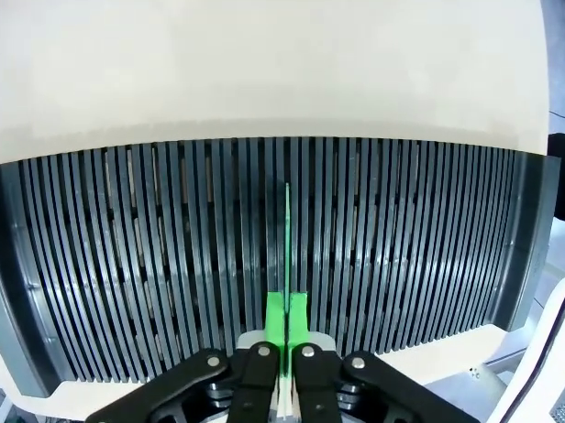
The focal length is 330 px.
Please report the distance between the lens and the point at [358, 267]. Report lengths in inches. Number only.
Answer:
9.1
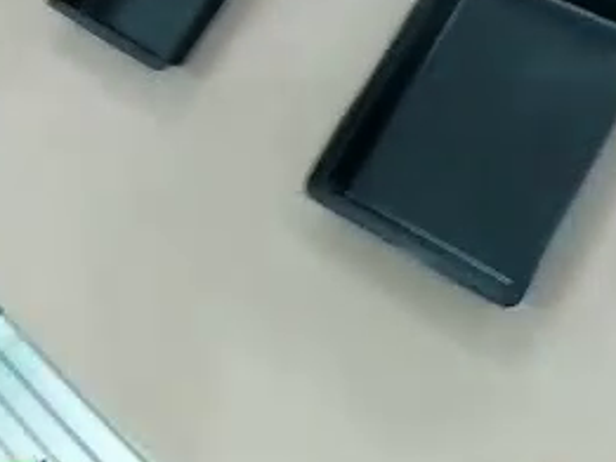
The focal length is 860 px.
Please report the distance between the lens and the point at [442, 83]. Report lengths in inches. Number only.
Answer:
19.3
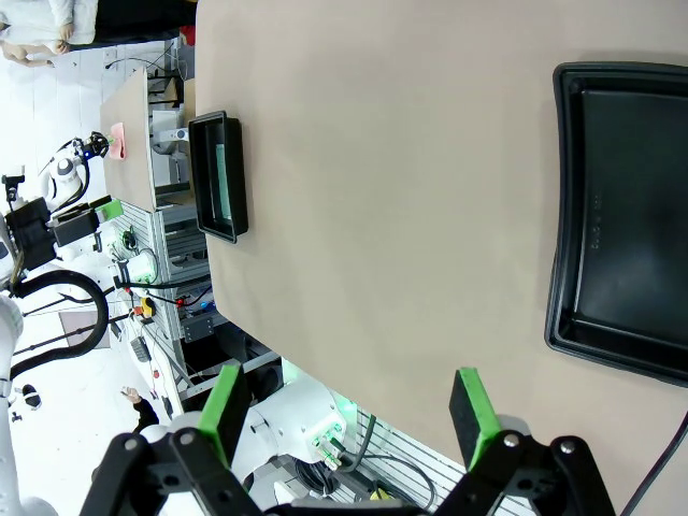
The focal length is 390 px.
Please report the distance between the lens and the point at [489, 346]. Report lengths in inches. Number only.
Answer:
12.3
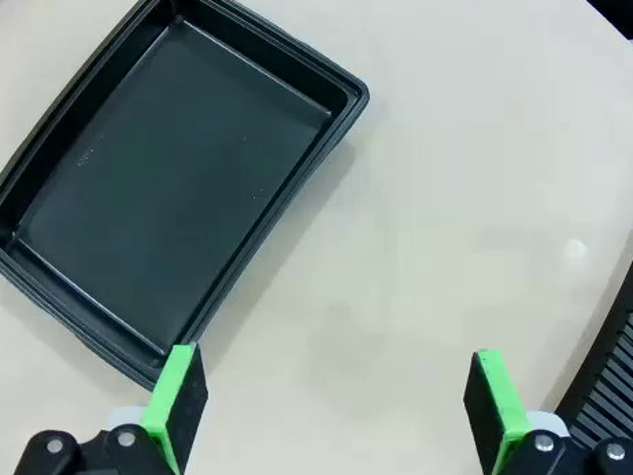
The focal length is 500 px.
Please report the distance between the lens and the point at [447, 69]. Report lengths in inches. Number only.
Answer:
11.6
